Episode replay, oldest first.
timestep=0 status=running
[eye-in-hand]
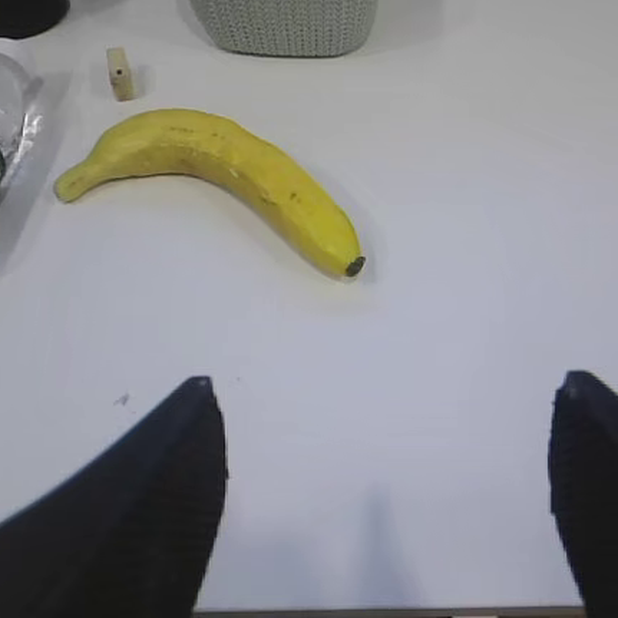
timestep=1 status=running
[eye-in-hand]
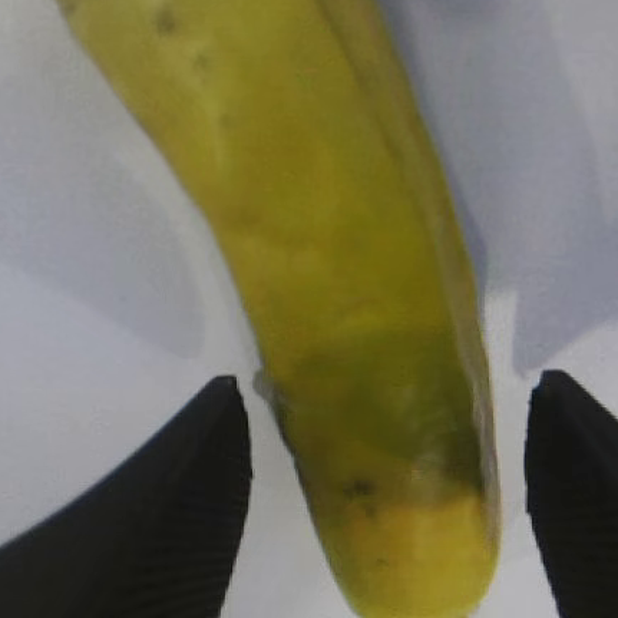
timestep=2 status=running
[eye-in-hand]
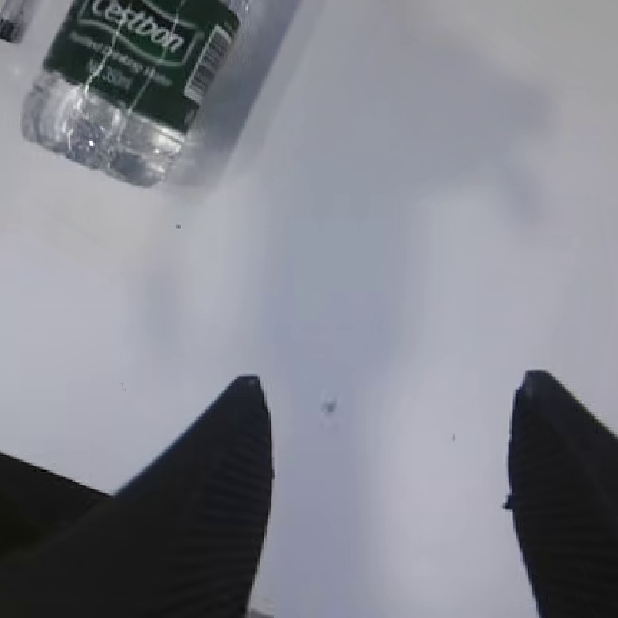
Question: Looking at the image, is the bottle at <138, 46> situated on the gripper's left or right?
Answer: Left

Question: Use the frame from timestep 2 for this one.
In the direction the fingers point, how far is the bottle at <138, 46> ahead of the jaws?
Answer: About 17.6 cm

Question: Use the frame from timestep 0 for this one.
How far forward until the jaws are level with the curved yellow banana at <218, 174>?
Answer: About 31.2 cm

